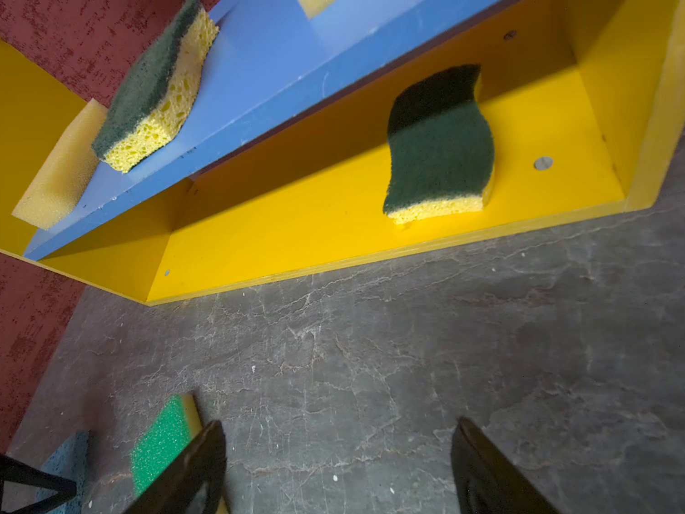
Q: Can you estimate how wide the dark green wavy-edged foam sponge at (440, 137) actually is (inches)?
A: Maybe 2.7 inches.
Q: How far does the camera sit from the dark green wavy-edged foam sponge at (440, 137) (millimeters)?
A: Depth: 209 millimeters.
